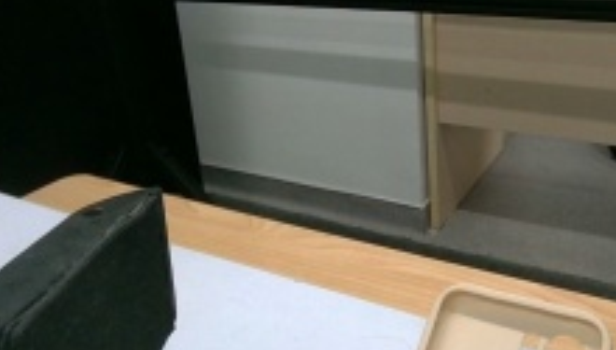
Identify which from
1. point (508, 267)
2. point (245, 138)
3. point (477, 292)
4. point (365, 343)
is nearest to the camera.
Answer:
point (477, 292)

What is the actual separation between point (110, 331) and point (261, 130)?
5.958ft

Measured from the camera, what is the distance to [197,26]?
6.080ft

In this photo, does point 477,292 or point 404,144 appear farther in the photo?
point 404,144

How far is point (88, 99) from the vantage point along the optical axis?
65.29 inches

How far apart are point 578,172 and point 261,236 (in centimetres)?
158.5

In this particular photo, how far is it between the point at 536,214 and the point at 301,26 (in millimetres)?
847

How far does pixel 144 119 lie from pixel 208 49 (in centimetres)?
32.6

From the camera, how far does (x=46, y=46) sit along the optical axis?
155.2cm

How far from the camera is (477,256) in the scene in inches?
60.84

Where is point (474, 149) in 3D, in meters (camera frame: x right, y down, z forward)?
(0.516, -0.078, 1.829)

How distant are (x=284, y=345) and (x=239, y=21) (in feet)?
4.771

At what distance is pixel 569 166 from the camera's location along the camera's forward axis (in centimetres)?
192.4

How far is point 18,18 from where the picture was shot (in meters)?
1.488

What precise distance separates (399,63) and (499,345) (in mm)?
1305

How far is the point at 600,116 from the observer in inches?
51.17

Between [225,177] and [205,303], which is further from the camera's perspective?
[225,177]

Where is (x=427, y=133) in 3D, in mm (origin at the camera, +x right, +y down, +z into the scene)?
(313, -110, 1566)

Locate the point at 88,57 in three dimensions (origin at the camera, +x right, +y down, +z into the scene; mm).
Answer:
(-550, -300, 1637)

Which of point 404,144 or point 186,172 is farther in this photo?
point 186,172

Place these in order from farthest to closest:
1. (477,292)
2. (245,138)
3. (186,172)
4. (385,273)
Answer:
(245,138), (186,172), (385,273), (477,292)

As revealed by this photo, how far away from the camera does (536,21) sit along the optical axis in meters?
1.291

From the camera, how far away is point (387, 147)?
1645 mm
